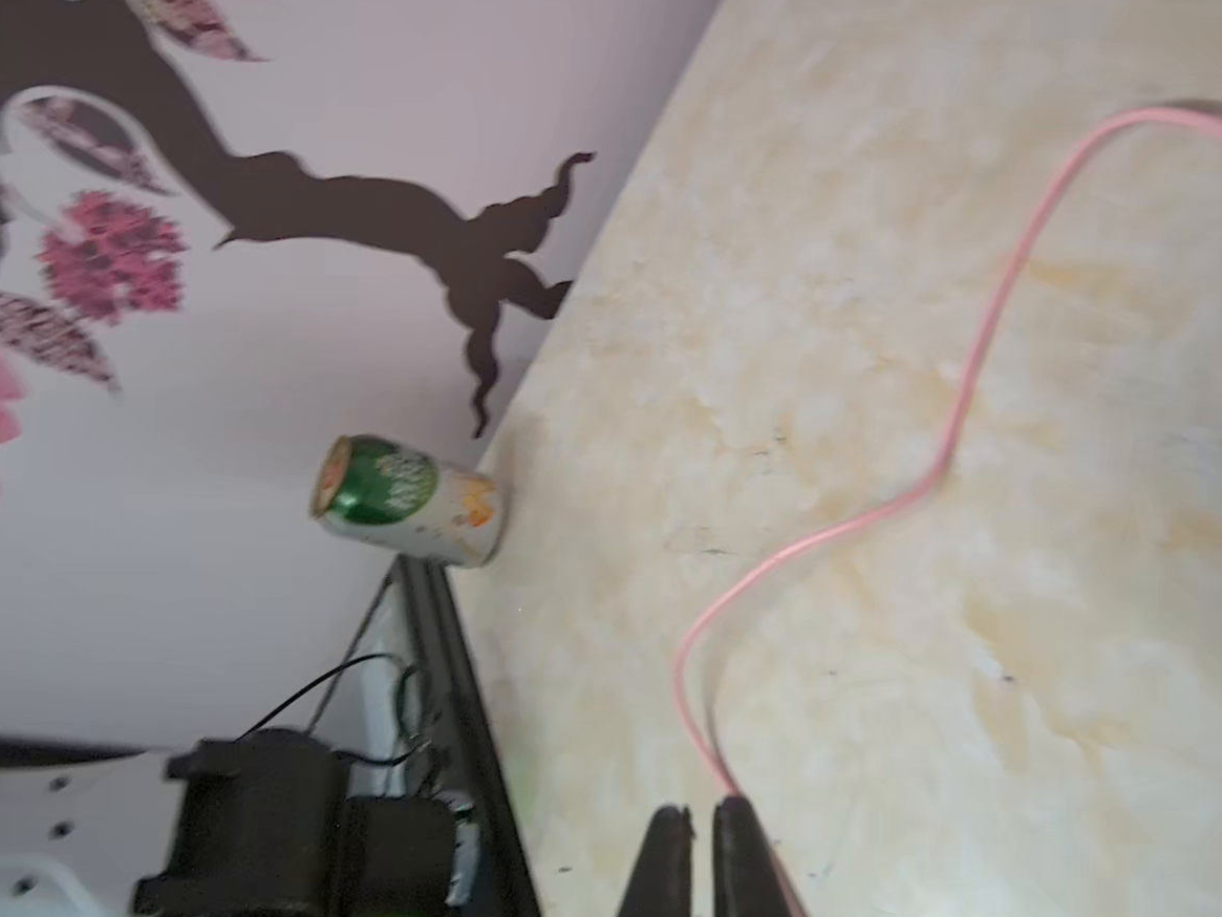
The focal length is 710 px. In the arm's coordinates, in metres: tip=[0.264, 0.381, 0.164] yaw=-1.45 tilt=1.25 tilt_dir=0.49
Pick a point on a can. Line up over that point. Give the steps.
Can: at (395, 499)
Where the gripper would land: (1120, 895)
Offset right in the image ~ -0.338 m
Offset up in the image ~ 0.216 m
Image right, in the arm's axes = (cos(yaw), sin(yaw)) = (cos(-1.45), sin(-1.45)) = (0.121, -0.993)
Image up, in the arm's axes = (-sin(yaw), cos(yaw)) = (0.993, 0.121)
Move = offset right * image right + offset up * image up = -0.338 * (0.121, -0.993) + 0.216 * (0.993, 0.121) = (0.174, 0.362) m
Goal = tip + move = (0.264, 0.381) + (0.174, 0.362) = (0.438, 0.743) m
Distance to move = sqrt(0.174**2 + 0.362**2) = 0.402 m
Lined up before moving (within 0.02 m)? 0.402 >= 0.02, so no
